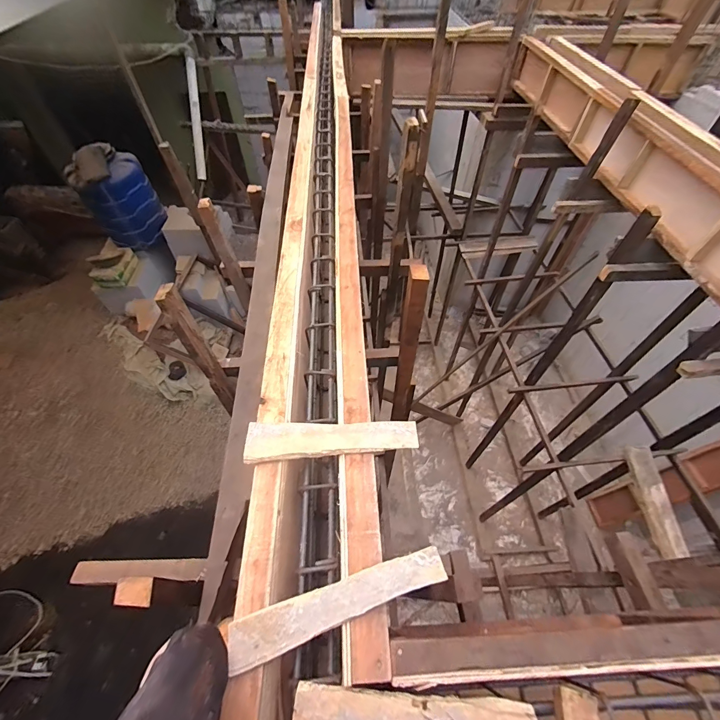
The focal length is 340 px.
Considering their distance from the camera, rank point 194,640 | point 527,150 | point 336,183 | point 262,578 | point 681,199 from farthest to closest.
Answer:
point 527,150
point 681,199
point 336,183
point 262,578
point 194,640

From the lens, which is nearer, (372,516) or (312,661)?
(372,516)

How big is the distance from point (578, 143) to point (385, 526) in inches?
102.74

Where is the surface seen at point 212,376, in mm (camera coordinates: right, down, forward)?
(-524, 58, 1220)

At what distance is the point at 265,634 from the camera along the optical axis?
512 mm

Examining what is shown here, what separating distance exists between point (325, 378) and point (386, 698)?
59.2 cm

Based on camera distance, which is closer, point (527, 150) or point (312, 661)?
point (312, 661)

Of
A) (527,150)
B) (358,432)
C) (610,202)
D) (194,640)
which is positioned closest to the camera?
(194,640)

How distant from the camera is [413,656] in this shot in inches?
20.04

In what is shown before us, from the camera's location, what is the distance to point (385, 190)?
6.320 feet

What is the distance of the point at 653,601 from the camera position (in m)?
0.861

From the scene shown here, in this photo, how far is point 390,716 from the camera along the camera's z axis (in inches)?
19.11

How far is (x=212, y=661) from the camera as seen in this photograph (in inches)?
18.17

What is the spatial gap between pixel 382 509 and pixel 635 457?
1.593 meters

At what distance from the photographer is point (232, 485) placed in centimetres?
96.9

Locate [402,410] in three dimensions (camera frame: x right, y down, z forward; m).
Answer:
(0.190, 0.223, 1.525)

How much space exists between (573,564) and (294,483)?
2.010m

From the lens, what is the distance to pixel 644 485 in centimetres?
201.1

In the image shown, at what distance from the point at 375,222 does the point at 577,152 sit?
1.366 metres

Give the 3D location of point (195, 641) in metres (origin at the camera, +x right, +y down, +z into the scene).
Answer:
(-0.227, 0.389, 0.475)

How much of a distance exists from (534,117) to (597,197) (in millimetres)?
684

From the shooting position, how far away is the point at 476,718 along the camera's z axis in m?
0.483
